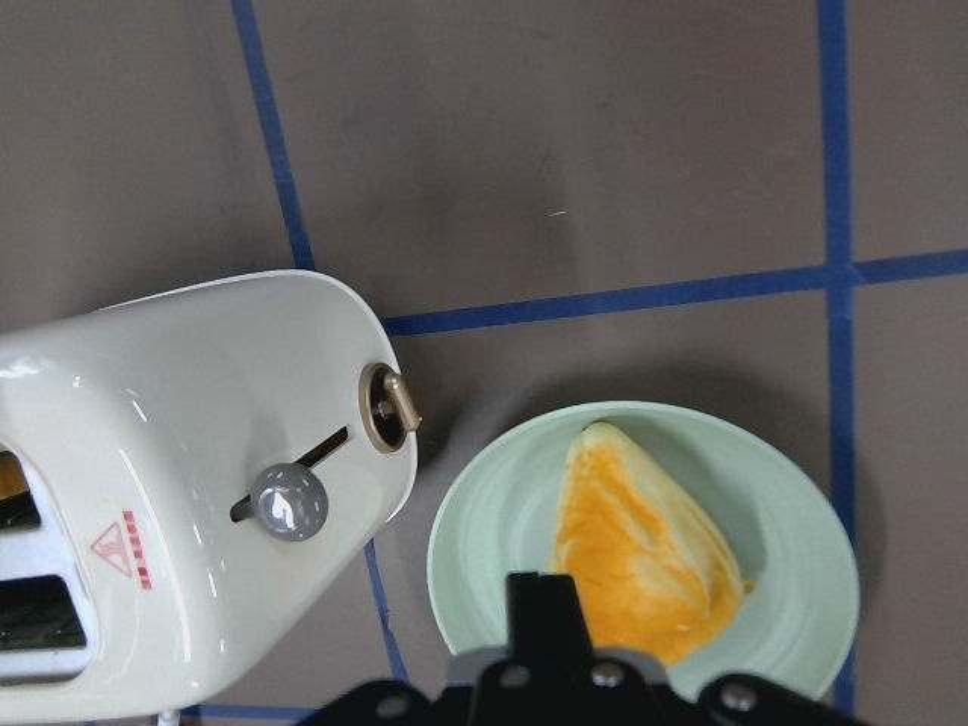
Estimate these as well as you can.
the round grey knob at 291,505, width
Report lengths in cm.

For the round grey knob at 291,505, the width is 2.4 centimeters.

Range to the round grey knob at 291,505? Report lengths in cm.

Looking through the camera, the round grey knob at 291,505 is about 20.6 centimeters away.

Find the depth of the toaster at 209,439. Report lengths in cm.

The toaster at 209,439 has a depth from the camera of 20.7 centimeters.

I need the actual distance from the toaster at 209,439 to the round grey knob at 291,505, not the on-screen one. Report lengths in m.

The real-world distance between the toaster at 209,439 and the round grey knob at 291,505 is approximately 0.031 meters.

